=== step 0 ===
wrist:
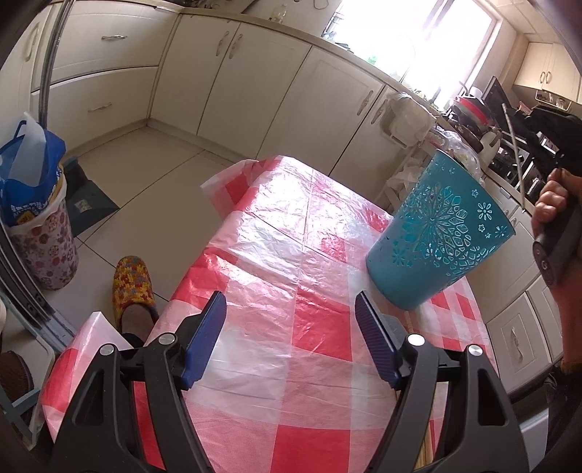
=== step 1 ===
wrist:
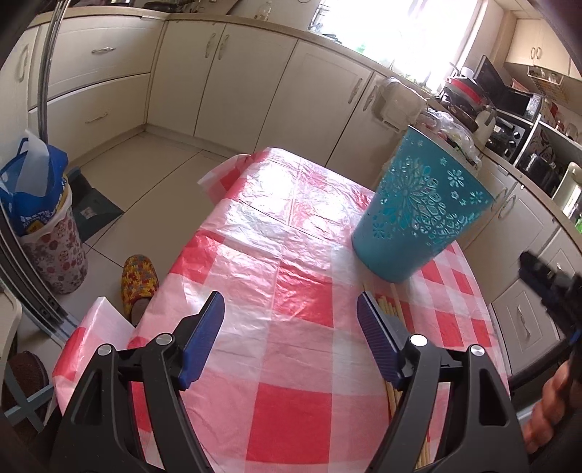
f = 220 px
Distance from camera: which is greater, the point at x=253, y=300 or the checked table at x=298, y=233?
The checked table at x=298, y=233
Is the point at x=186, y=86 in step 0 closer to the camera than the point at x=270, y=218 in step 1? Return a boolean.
False
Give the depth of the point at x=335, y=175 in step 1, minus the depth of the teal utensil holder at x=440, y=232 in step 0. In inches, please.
9.6 inches
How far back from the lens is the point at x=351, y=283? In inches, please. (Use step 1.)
8.9 inches
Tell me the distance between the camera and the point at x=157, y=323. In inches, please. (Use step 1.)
4.7 inches
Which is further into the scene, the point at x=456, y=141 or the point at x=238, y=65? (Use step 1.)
The point at x=238, y=65
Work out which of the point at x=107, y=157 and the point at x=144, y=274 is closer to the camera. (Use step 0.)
The point at x=144, y=274
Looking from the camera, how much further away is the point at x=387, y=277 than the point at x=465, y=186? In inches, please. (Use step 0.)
3.2 inches
